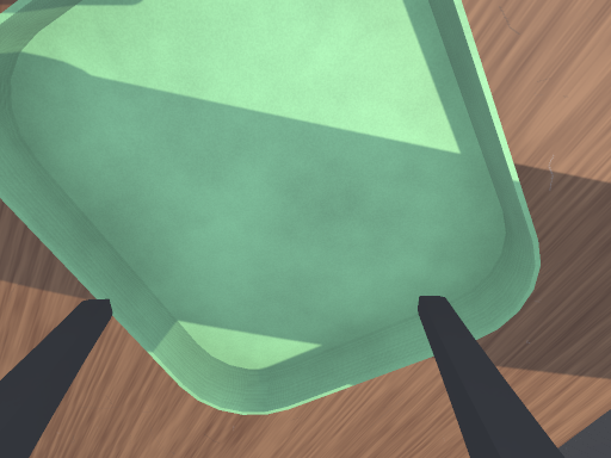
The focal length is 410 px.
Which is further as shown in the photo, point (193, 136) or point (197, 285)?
point (197, 285)

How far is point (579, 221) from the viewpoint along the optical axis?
189 millimetres

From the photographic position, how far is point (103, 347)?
22.7 centimetres

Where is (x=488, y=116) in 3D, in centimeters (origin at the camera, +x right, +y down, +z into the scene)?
(6.3, -3.8, 14.0)

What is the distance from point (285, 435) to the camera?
0.260m

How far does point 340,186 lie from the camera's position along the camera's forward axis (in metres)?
0.179

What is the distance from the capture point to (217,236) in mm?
191

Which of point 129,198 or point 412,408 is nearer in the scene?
point 129,198

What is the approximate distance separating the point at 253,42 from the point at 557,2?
0.366 ft

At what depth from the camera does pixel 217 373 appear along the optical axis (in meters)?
0.218

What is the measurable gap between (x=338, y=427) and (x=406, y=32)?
22.4 cm

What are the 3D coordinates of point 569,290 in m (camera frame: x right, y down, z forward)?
(0.133, 0.031, 0.207)

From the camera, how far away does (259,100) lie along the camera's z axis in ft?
0.532

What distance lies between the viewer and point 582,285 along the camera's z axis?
205mm

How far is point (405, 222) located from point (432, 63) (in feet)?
0.221

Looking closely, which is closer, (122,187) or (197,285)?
(122,187)

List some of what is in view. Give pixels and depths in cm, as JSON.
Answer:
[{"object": "tray", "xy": [265, 181], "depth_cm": 17.8}]

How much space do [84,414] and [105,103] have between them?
0.643 feet
